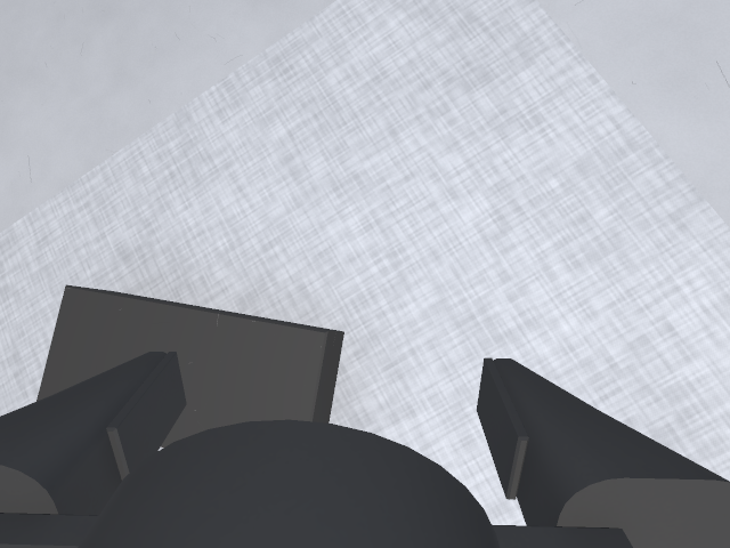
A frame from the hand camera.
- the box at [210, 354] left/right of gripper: left
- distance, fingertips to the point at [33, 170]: 225 mm
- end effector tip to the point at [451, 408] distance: 76 mm
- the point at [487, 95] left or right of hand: right
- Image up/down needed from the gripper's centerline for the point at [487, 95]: up
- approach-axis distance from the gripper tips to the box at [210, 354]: 45 mm
